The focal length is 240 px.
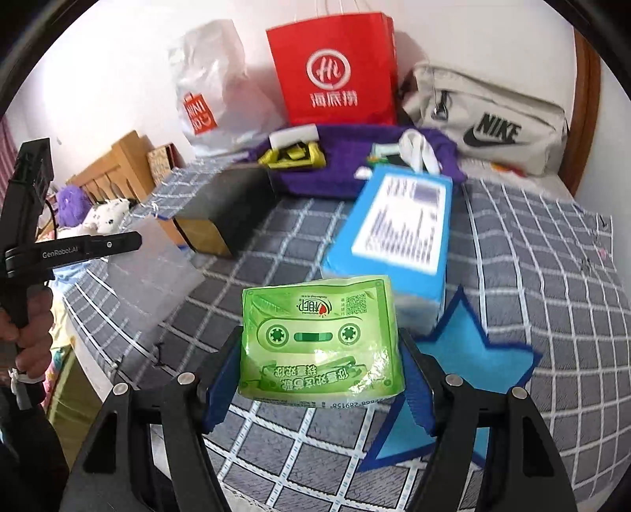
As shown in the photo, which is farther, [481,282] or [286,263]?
[286,263]

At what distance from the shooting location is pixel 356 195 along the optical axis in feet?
0.951

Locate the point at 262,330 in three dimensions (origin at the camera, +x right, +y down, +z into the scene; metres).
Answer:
(-0.026, 0.027, 0.102)

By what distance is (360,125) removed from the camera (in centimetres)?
40.1

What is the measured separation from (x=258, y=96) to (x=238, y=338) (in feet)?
1.673

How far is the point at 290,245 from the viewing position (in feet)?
0.885

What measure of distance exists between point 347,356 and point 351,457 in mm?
103

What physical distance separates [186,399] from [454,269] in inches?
9.33

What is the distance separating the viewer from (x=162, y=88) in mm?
515

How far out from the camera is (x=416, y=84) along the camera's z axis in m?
0.336

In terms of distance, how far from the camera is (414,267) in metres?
0.158

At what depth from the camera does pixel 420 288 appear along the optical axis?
149mm

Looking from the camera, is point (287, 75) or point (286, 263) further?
point (287, 75)

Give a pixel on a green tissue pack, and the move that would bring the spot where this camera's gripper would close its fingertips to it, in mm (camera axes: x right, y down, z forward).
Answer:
[320,339], offset (-1, -7, -30)

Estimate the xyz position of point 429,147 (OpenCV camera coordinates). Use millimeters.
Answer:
(158, -176, 297)

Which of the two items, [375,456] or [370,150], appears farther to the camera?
[370,150]

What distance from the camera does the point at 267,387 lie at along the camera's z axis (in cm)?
9.2

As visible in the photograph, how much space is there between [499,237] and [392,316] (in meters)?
0.212
